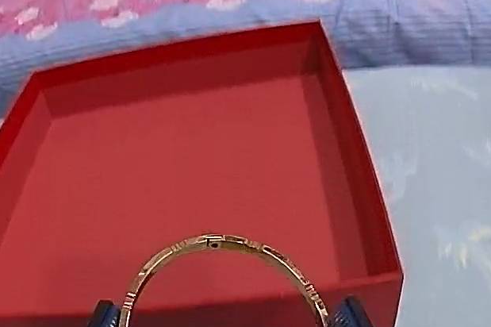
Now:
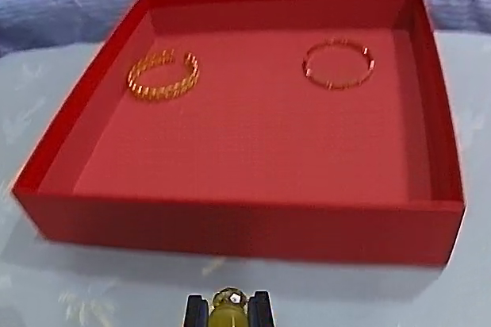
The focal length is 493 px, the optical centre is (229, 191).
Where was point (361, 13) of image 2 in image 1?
[277, 60]
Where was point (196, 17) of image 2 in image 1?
[105, 82]
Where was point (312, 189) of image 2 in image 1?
[230, 266]
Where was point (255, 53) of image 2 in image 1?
[168, 116]
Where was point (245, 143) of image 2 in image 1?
[157, 219]
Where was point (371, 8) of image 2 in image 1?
[287, 54]
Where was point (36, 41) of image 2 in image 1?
out of view
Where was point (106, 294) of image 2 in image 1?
out of view
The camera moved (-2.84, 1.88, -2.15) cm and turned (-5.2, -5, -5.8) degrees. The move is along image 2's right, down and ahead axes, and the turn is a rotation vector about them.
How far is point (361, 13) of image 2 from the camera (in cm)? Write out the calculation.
Match in image 1: (277, 60)
Lens distortion: too large to triangulate
Depth ≈ 38.5 cm
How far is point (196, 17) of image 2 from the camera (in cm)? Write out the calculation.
Match in image 1: (105, 82)
Lens distortion: too large to triangulate
Depth ≈ 42.1 cm
